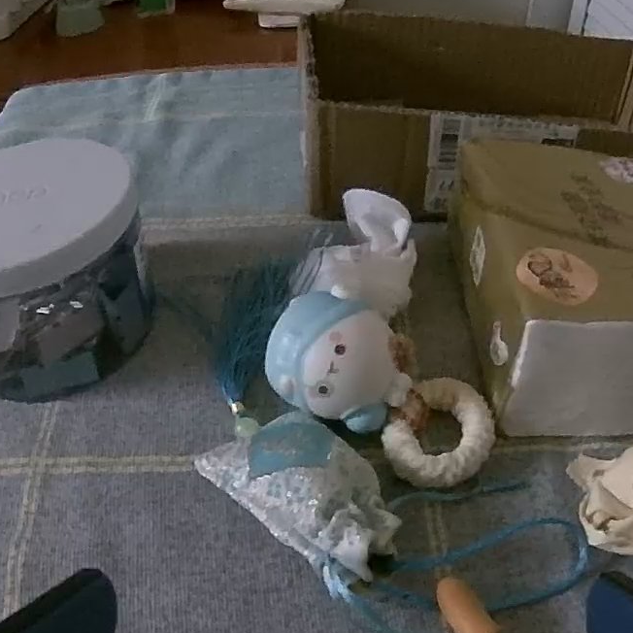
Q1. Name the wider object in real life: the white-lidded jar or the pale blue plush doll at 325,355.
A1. the white-lidded jar

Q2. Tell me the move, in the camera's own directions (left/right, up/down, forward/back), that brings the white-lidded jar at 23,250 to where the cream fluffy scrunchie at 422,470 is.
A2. right: 140 millimetres; down: 77 millimetres; forward: 14 millimetres

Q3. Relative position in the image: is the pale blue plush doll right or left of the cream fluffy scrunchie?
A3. left

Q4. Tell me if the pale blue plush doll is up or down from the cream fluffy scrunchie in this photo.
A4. up

